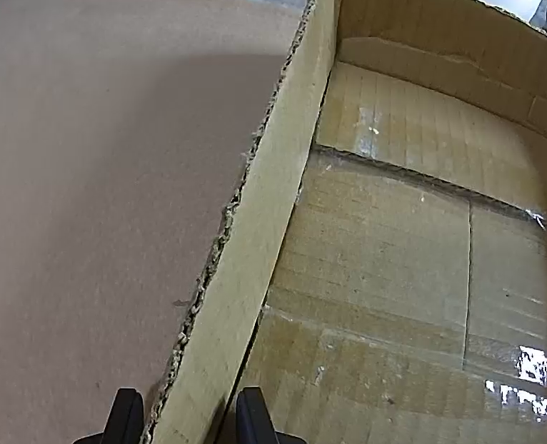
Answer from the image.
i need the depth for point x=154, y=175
That's 18.2 cm.
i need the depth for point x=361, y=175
That's 18.6 cm.
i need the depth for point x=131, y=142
That's 19.3 cm.
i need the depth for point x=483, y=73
That's 22.2 cm.
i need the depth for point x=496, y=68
That's 21.7 cm.
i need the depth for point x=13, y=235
That's 15.7 cm.
